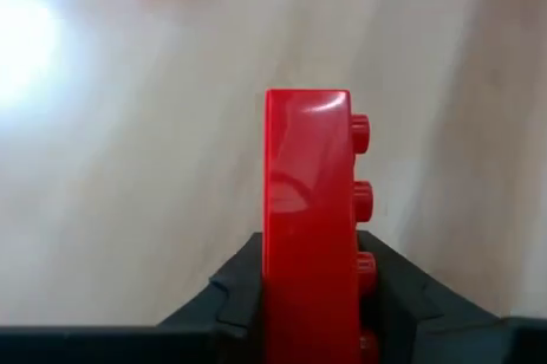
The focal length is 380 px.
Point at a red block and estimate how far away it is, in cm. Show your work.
Location: (310, 226)
Edges: (262, 242), (357, 242)
Size in pixels = 357 - 262 = 95 px
Actual size ~ 2.0 cm
Depth = focal length * actual size / size in pixels = 380 * 2.0 / 95 = 8.0 cm
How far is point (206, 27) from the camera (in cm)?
19.4
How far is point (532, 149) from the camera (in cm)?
15.3
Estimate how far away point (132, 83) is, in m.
0.19
